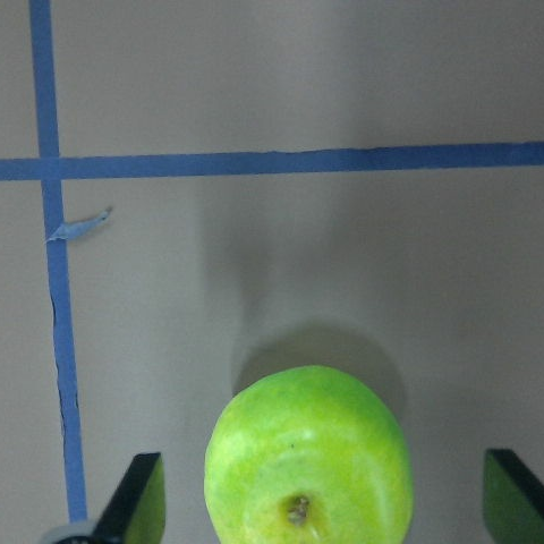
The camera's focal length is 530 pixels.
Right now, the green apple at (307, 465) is 1.1 inches from the gripper tips.
